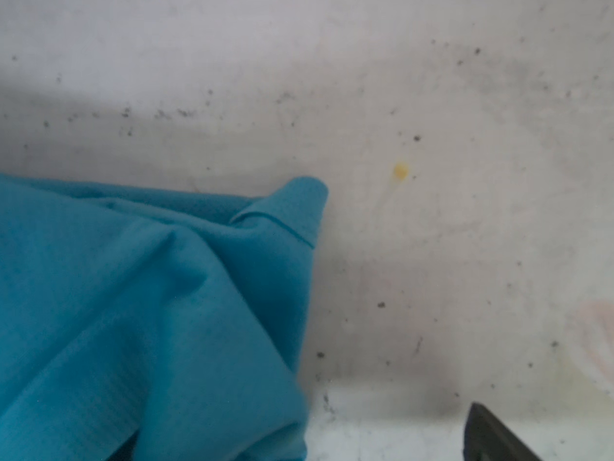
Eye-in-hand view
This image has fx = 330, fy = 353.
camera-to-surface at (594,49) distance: 8 centimetres
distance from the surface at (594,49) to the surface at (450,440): 11 centimetres
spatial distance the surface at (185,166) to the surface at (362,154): 5 centimetres
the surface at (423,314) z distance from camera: 9 centimetres
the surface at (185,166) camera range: 9 centimetres
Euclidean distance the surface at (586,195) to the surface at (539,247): 2 centimetres
